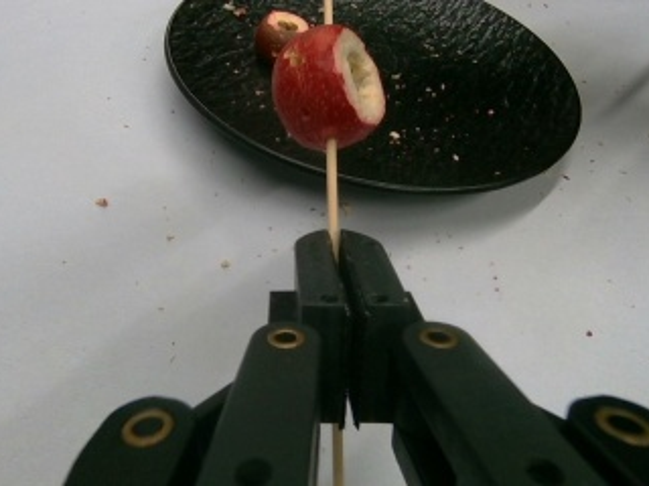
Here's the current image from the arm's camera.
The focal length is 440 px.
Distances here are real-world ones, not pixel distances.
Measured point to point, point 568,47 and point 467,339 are 32 cm apart.
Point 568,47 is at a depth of 31 cm.
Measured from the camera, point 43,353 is 13 cm away.
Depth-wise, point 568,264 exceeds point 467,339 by 12 cm.
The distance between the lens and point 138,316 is 14 cm.
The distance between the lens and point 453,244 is 18 cm.
